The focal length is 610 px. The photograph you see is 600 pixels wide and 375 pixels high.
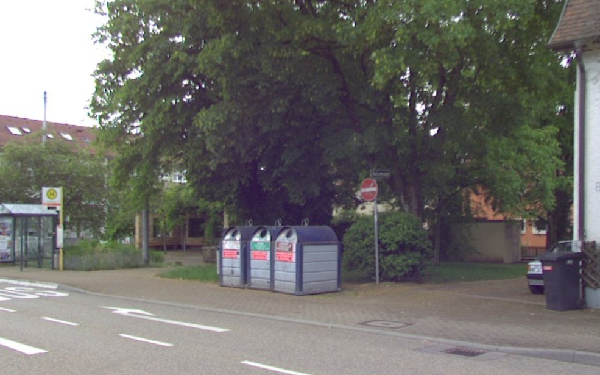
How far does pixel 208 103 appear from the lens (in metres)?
20.0

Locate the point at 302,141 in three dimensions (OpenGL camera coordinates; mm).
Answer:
(97, 1740, -24104)

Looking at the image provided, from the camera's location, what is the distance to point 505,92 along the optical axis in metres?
20.9

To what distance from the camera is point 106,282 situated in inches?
835

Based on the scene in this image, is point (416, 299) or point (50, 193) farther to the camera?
point (50, 193)

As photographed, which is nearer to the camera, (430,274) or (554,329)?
(554,329)

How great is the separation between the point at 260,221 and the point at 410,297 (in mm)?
10242

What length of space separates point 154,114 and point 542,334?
14165mm

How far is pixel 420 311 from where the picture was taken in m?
12.4

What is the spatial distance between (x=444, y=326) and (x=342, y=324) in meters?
1.80

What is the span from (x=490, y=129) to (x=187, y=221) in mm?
28605

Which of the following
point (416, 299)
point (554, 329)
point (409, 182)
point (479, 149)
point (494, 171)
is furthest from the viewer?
point (494, 171)

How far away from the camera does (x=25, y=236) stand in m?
27.5

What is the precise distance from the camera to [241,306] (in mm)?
13862

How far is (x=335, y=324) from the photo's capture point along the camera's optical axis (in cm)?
1088

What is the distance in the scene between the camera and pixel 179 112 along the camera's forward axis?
1940 centimetres

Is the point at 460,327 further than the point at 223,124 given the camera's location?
No

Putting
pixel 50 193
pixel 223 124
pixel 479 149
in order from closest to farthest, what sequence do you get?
pixel 223 124 < pixel 479 149 < pixel 50 193

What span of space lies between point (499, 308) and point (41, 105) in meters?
32.7

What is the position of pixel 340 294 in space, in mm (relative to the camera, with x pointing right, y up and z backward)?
(1031, -2649, -15455)

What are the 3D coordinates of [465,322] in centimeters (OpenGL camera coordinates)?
(291, -232, -1065)

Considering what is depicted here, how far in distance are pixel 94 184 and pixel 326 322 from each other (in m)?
22.7

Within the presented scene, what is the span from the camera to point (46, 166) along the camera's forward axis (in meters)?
29.2
